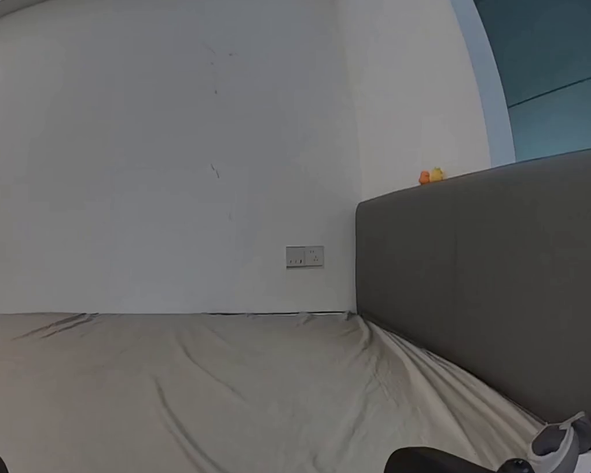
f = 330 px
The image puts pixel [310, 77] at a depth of 1.5 m.
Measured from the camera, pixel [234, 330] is 1.1 m away.
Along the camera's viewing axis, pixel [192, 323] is 1.2 m out.
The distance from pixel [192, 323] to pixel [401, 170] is 1.0 m.
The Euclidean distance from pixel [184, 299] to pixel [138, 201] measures 0.5 m.
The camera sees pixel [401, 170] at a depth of 1.2 m.
